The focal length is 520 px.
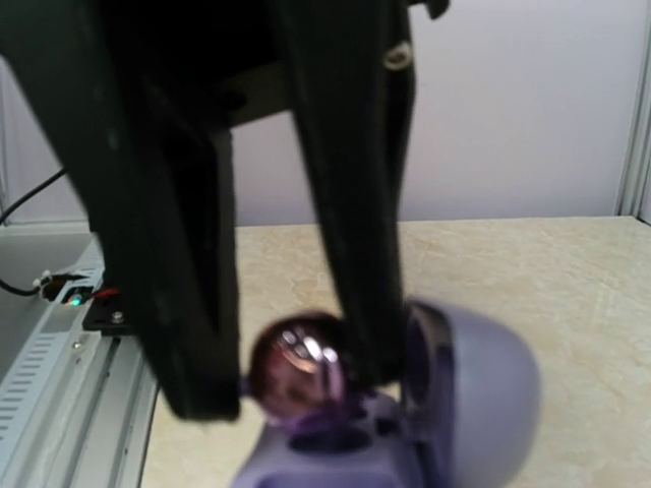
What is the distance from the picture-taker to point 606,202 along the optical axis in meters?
0.849

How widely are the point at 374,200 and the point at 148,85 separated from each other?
0.049m

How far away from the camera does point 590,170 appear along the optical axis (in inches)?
32.22

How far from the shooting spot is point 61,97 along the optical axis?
70mm

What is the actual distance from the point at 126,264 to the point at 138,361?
14.86 inches

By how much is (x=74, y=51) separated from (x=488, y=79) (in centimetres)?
75.2

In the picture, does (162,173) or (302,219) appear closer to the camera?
(162,173)

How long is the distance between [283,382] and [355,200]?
0.090ft

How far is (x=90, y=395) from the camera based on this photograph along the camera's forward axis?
367mm

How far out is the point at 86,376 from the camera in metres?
0.386

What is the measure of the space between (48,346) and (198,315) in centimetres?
41.9

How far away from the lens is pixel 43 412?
1.130ft

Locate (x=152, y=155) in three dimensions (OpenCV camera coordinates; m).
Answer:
(-0.026, -0.014, 0.078)

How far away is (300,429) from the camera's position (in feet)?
0.239

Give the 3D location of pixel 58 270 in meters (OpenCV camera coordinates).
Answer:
(-0.307, 0.031, 0.571)

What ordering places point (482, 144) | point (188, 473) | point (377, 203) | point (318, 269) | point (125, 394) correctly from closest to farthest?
point (377, 203) → point (188, 473) → point (125, 394) → point (318, 269) → point (482, 144)

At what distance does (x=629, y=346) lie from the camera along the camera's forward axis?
439mm

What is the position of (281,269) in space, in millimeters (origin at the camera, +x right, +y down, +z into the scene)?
(-44, 29, 587)

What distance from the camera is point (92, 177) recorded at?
0.070 m

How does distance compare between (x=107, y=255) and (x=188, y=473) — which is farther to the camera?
(x=188, y=473)

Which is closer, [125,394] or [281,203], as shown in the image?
[125,394]

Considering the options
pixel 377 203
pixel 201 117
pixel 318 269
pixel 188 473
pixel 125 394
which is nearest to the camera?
pixel 377 203

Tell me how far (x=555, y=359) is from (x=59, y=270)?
53.6cm
